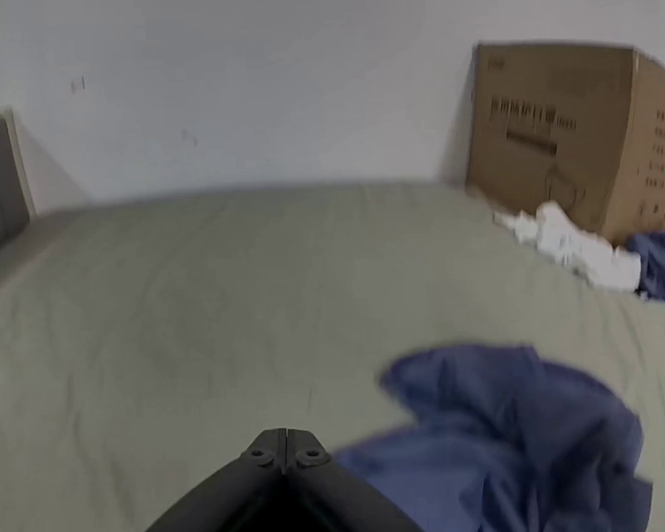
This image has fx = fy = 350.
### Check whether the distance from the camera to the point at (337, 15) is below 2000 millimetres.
Yes

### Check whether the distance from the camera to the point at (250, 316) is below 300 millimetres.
No

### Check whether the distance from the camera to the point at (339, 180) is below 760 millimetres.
No

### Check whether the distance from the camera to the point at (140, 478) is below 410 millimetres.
Yes

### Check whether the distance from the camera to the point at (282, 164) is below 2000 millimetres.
Yes

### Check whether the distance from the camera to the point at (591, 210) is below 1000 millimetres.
Yes

